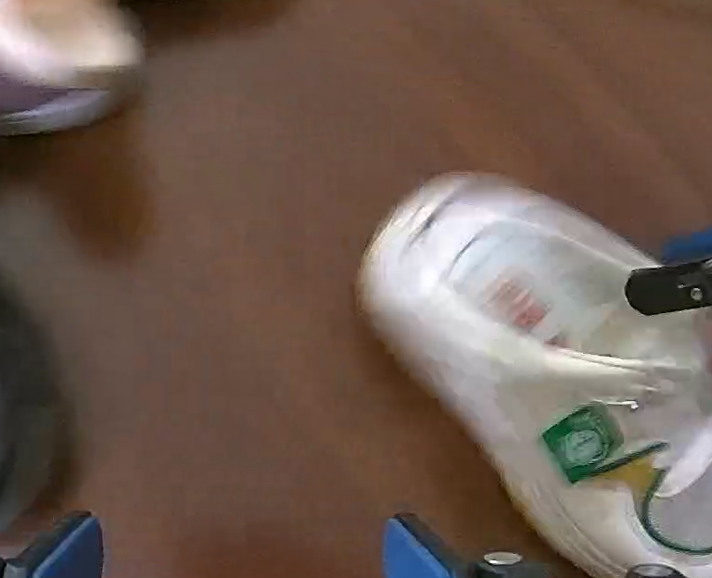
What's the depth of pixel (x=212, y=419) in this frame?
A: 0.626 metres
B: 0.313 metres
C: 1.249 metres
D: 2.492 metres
B
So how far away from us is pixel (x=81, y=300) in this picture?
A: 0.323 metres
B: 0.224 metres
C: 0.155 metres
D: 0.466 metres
A
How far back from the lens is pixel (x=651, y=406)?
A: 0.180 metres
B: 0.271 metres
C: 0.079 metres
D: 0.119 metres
B
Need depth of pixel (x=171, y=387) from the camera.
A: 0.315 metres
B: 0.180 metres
A
